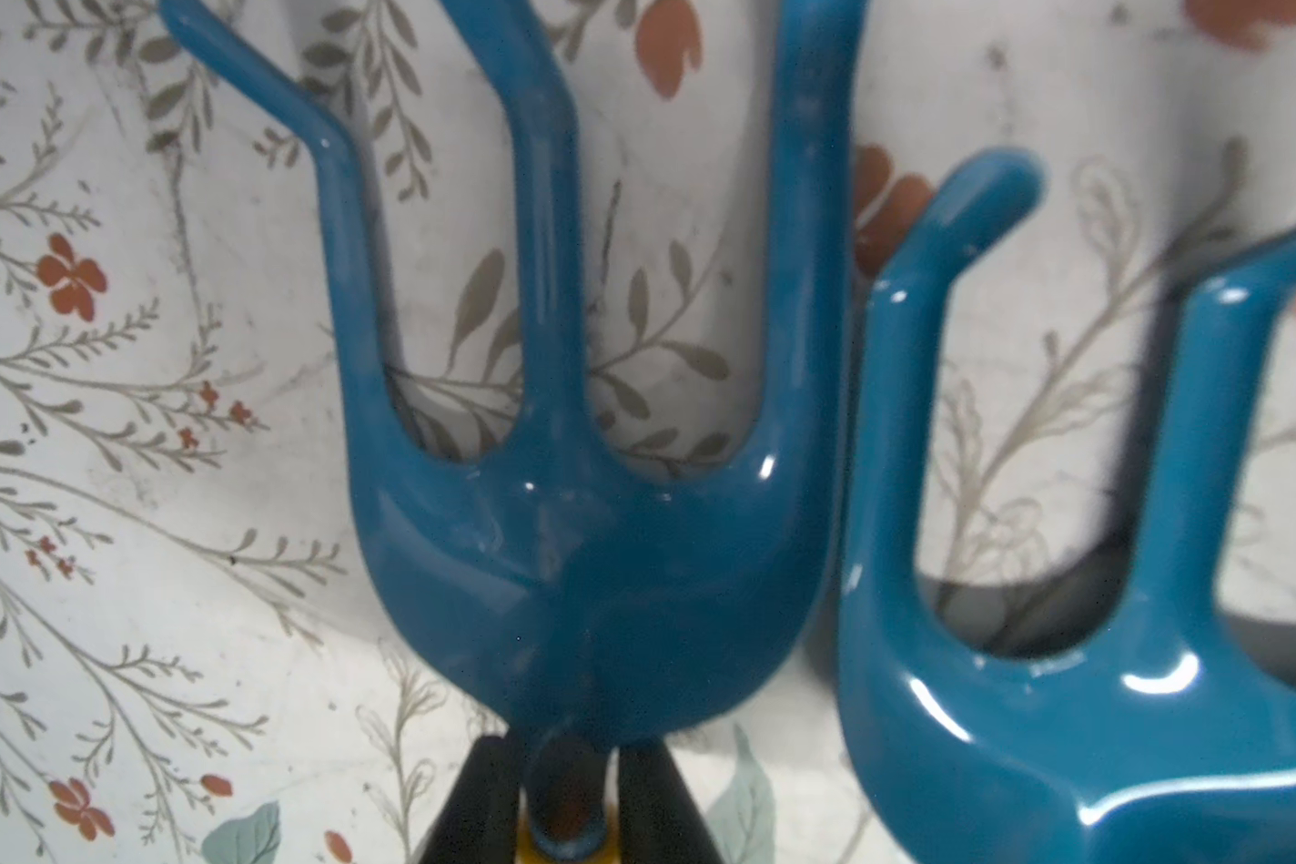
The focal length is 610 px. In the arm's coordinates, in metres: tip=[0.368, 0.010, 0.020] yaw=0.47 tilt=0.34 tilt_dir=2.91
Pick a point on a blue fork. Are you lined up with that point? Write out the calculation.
Blue fork: at (1159, 807)
Going straight down, the gripper lands at: (576, 716)
Error right in the picture ≈ 0.077 m
Error up in the picture ≈ 0.008 m, after correcting for the viewing angle (in raw pixels, the point is below the landing spot)
Picture right, in the arm's axes = (cos(yaw), sin(yaw)) = (cos(0.47), sin(0.47)) = (0.892, 0.453)
Picture up, in the arm's axes = (-sin(yaw), cos(yaw)) = (-0.453, 0.892)
Move = error right × picture right + error up × picture up = 0.077 × (0.892, 0.453) + 0.008 × (-0.453, 0.892) = (0.065, 0.042) m
New position = tip + move = (0.368, 0.010) + (0.065, 0.042) = (0.433, 0.052) m
Distance to move = √(0.065² + 0.042²) = 0.077 m
Lined up (within 0.02 m)? 0.077 ≥ 0.02, so no
